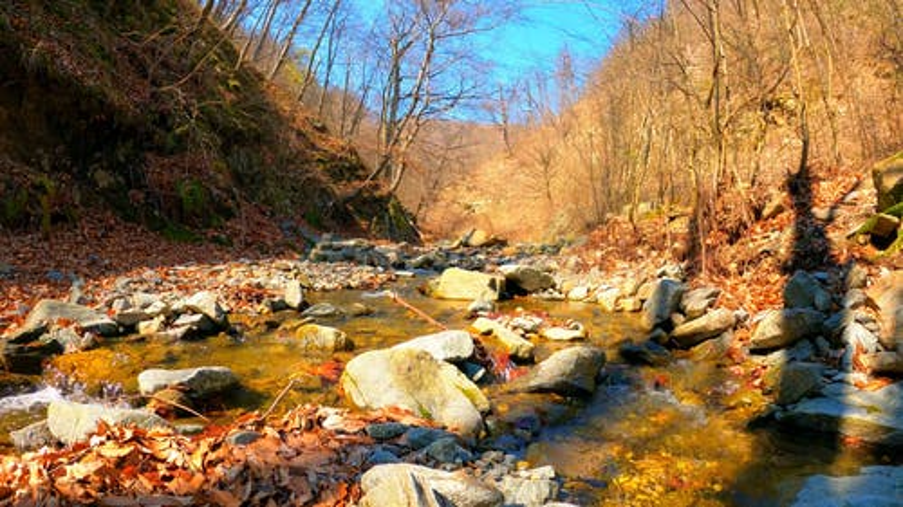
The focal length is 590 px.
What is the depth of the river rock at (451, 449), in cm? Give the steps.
Edges: (424, 450), (472, 454)
Actual size ≈ 29.2 cm
Apparent size = sqrt((472 - 424)^2 + (454 - 450)^2) = 48 px
Depth = focal length * actual size / apparent size = 590 * 29.2 / 48 = 358.9 cm
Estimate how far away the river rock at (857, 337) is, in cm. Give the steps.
Edges: (841, 333), (878, 346)
Actual size ≈ 32.5 cm
Apparent size = sqrt((878 - 841)^2 + (346 - 333)^2) = 39 px
Depth = focal length * actual size / apparent size = 590 * 32.5 / 39 = 491.7 cm
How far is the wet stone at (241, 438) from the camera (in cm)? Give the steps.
Edges: (225, 438), (261, 436)
Actual size ≈ 19.2 cm
Apparent size = sqrt((261 - 225)^2 + (438 - 436)^2) = 36 px
Depth = focal length * actual size / apparent size = 590 * 19.2 / 36 = 314.7 cm
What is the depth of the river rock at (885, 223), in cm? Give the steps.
Edges: (872, 223), (902, 223)
Actual size ≈ 31.4 cm
Apparent size = 902 - 872 = 30 px
Depth = focal length * actual size / apparent size = 590 * 31.4 / 30 = 617.5 cm
